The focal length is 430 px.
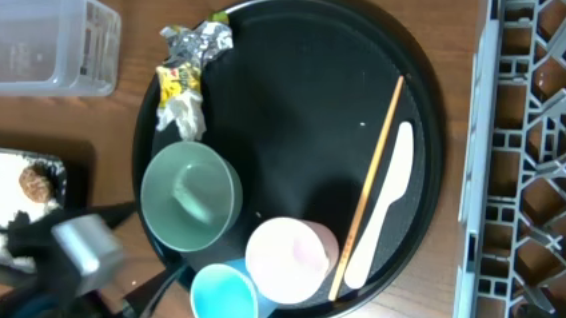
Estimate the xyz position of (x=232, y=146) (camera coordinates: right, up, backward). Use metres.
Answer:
(-0.058, 0.014, -0.507)

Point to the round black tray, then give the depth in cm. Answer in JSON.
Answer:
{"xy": [294, 80], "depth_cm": 48.4}

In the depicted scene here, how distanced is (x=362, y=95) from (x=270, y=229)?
0.171 metres

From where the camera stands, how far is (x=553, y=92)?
1.266 feet

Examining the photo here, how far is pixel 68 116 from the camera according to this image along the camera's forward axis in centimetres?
61.1

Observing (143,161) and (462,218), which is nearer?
(462,218)

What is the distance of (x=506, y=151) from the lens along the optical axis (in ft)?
1.295

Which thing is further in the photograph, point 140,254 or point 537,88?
point 140,254

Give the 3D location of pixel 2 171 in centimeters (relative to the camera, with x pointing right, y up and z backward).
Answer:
(-42.1, -1.9, -65.1)

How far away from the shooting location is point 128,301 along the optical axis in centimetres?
33.8

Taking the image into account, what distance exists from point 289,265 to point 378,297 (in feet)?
0.388

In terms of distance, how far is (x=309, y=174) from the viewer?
18.50 inches

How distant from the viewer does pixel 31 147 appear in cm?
63.4

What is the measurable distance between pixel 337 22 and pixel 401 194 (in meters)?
0.194

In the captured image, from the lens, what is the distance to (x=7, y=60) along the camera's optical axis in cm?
66.1

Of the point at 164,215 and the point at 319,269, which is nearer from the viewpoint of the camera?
the point at 319,269

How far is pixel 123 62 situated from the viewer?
58.0cm

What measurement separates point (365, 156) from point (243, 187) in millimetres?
144
